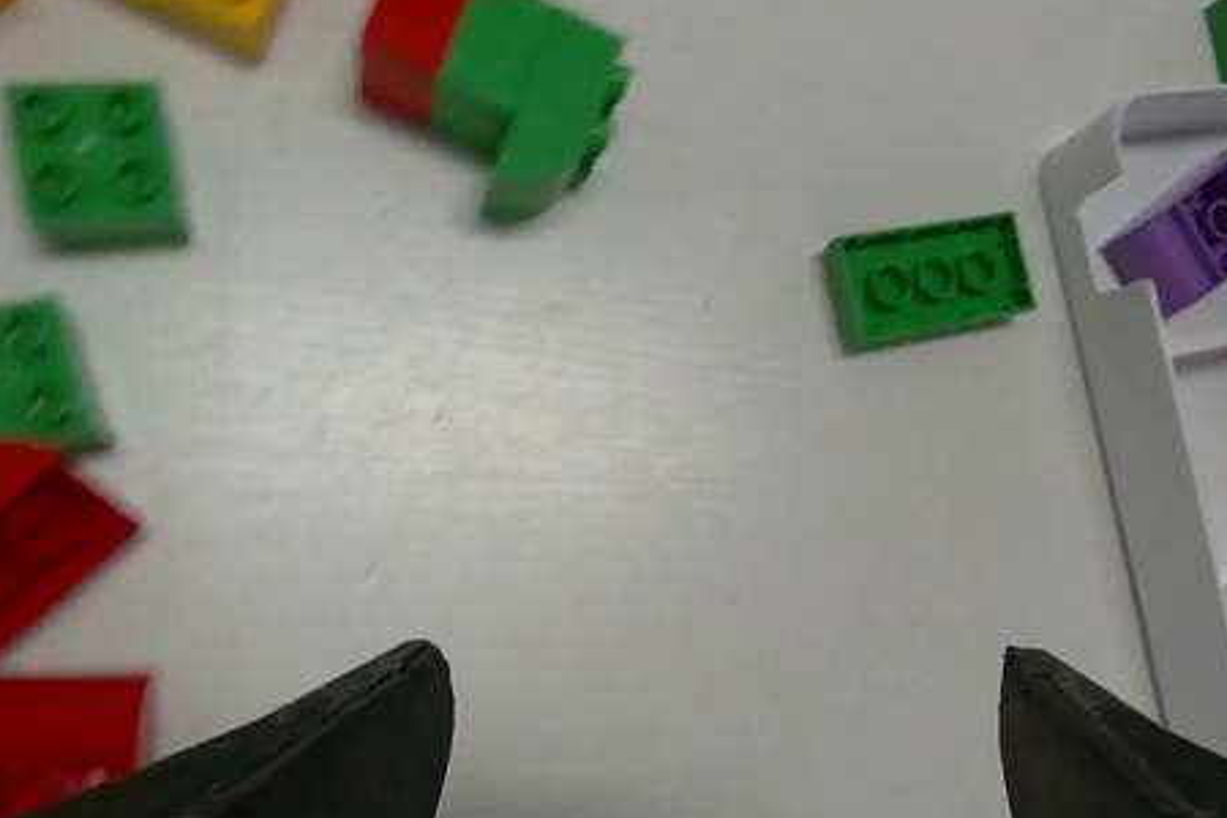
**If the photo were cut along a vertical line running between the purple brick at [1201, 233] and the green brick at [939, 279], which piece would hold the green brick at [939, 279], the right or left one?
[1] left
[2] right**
1

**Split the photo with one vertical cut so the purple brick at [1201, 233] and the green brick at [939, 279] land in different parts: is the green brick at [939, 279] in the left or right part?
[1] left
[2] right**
1

